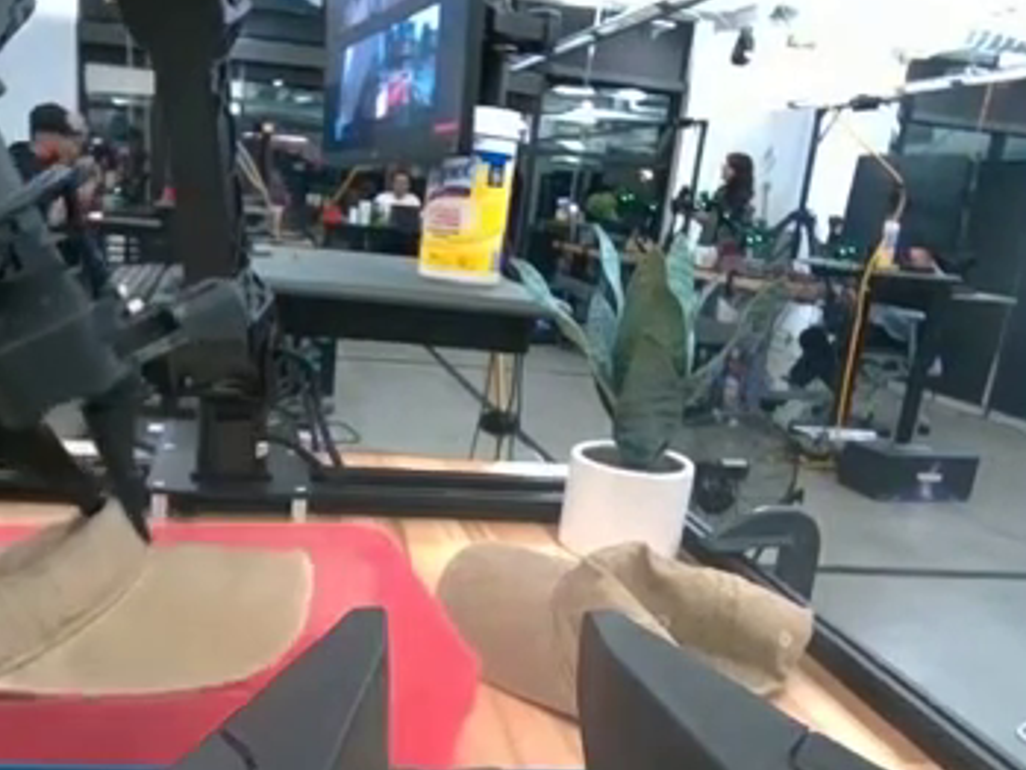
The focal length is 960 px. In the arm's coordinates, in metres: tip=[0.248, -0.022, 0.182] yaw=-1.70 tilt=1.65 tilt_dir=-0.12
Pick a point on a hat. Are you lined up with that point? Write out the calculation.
Hat: at (89, 627)
Going straight down, the gripper lands: below the image
Offset right in the image ≈ -0.131 m
Offset up in the image ≈ 0.269 m
Image right, in the arm's axes = (cos(yaw), sin(yaw)) = (cos(-1.70), sin(-1.70)) = (-0.129, -0.992)
Image up, in the arm's axes = (-sin(yaw), cos(yaw)) = (0.992, -0.129)
Move = offset right × image right + offset up × image up = -0.131 × (-0.129, -0.992) + 0.269 × (0.992, -0.129) = (0.284, 0.095) m
Goal = tip + move = (0.248, -0.022) + (0.284, 0.095) = (0.532, 0.073) m
Distance to move = √(0.284² + 0.095²) = 0.299 m
Lined up (within 0.02 m)? 0.299 ≥ 0.02, so no
